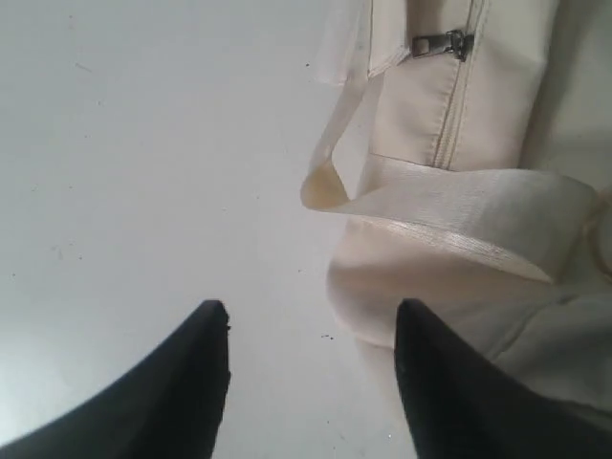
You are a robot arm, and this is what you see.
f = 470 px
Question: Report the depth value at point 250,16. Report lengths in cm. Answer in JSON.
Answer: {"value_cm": 37.4}

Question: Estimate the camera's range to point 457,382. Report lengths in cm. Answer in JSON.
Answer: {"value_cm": 7.9}

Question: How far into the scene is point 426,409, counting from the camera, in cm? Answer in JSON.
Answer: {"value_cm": 9.5}

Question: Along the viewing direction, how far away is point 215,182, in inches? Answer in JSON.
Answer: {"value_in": 15.1}

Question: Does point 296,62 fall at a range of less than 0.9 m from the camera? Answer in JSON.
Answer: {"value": true}

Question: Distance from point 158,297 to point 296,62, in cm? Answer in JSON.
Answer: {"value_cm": 22.5}

